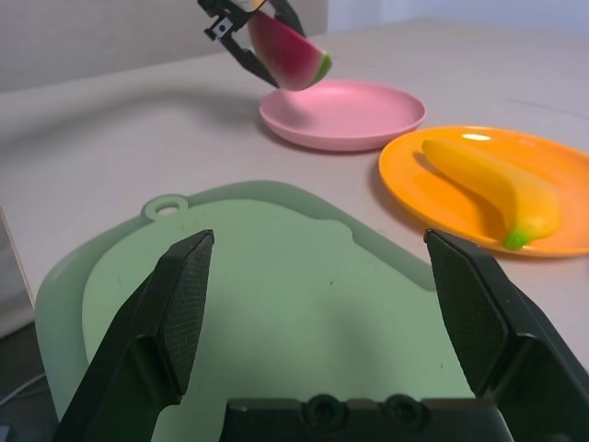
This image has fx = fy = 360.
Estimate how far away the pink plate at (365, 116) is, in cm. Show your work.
Physical size: about 18.1 cm
Opposite edges: (262, 116), (424, 116)
Size in the image = 424 - 262 = 162 px
Depth = focal length * physical size / size in the image = 360 * 18.1 / 162 = 40.2 cm
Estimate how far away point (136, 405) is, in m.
0.076
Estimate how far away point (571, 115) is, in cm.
43.9
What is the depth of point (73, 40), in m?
0.712
